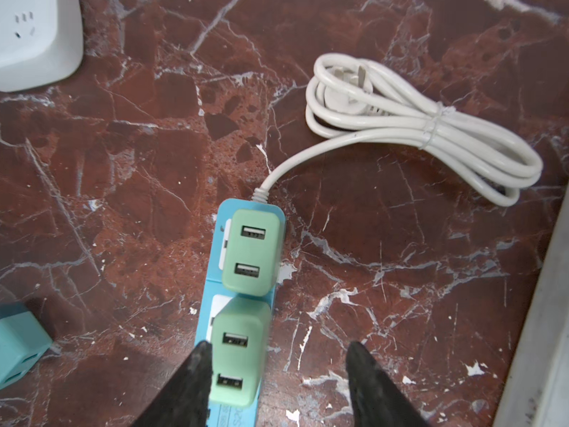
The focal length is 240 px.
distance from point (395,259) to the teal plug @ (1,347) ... 30 cm
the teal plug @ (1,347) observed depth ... 17 cm
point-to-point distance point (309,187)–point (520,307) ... 18 cm
